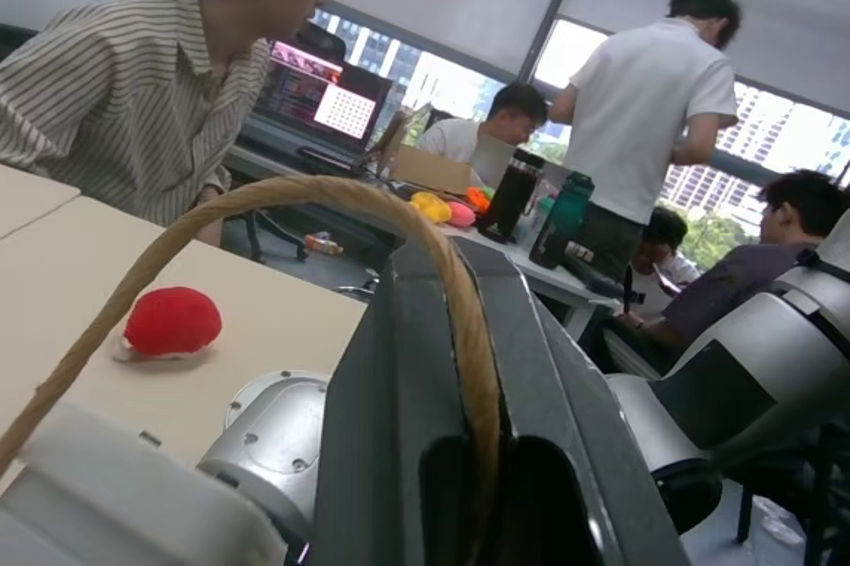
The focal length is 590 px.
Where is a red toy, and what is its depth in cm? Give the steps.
Pixel: (174, 321)
Endpoints: (127, 323), (220, 323)
Apparent span = 220 - 127 = 93 px
Real span ≈ 6.9 cm
Depth = focal length * real span / apparent span = 590 * 6.9 / 93 = 43.8 cm
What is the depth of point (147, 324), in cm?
42.4
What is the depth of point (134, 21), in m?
0.775
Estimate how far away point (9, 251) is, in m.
0.484
